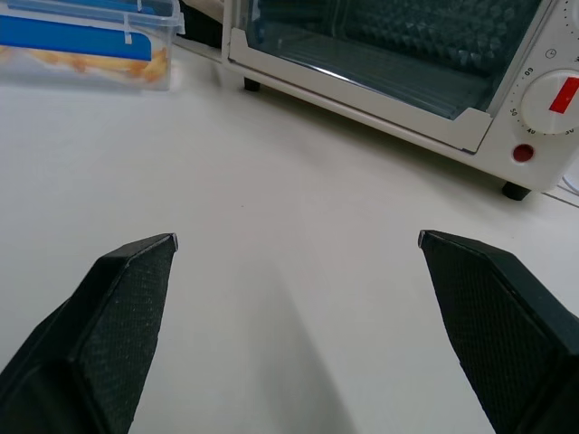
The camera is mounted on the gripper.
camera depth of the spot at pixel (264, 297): 170 millimeters
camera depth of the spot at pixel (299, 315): 164 millimeters
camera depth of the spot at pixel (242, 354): 144 millimeters
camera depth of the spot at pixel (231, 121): 328 millimeters
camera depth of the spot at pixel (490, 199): 282 millimeters
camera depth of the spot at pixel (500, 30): 350 millimeters
